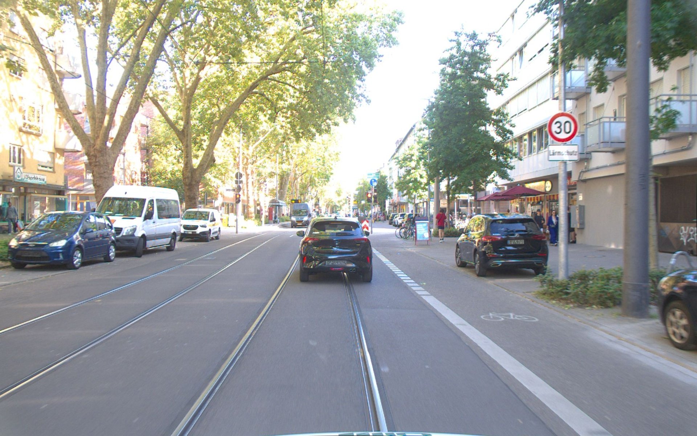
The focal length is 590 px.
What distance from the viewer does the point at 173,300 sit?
10.8 metres

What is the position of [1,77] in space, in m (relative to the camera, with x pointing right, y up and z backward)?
(-21.55, 7.99, -35.82)

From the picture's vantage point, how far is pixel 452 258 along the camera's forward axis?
20464mm

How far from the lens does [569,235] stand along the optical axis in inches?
1133

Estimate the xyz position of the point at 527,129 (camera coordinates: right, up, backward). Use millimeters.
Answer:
(10414, 4890, -35278)

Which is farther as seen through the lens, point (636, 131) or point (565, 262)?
point (565, 262)

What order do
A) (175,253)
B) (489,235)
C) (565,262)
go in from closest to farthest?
(489,235), (565,262), (175,253)

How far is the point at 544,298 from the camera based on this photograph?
11.2m

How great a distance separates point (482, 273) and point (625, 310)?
5.97m

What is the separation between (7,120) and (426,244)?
2693 centimetres

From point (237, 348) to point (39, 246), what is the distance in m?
11.8

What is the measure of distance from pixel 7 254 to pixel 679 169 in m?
23.1

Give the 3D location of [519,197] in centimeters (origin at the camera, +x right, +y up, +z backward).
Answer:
(999, 96, -3540)

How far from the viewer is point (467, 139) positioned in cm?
3090

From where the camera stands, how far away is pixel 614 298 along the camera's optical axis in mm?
10196

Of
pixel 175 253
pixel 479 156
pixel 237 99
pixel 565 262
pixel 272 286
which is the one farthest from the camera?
pixel 237 99

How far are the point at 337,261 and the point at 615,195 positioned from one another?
1615 cm

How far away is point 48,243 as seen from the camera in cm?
1611

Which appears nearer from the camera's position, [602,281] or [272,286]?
[602,281]

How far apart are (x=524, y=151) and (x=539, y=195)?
283 centimetres

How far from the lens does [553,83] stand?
2747 cm

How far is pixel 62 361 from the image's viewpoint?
626cm

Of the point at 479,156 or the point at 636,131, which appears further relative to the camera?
the point at 479,156
